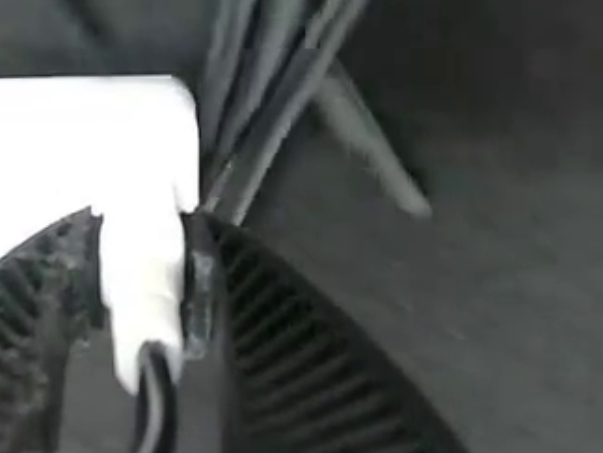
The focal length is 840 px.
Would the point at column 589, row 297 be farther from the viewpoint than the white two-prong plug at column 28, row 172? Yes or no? yes
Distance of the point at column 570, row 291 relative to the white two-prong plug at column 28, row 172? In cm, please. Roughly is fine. The distance is about 11 centimeters.
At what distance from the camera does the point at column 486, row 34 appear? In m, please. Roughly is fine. About 0.13 meters.
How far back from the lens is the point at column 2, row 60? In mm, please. It's about 127 millimeters away.
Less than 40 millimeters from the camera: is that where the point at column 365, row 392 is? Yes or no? no
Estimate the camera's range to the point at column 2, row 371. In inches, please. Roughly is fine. Looks like 4 inches.
